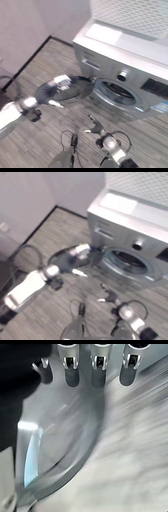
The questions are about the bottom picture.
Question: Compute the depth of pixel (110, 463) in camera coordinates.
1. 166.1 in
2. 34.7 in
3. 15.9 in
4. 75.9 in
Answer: 2

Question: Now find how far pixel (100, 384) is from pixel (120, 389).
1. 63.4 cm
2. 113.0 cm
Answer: 1

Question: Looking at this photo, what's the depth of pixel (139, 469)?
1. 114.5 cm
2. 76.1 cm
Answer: 2

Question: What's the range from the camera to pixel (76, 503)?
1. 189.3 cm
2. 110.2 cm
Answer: 2

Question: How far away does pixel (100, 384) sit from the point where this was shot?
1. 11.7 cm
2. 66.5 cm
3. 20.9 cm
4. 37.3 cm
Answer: 3

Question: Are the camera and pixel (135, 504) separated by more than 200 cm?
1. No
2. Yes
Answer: 1

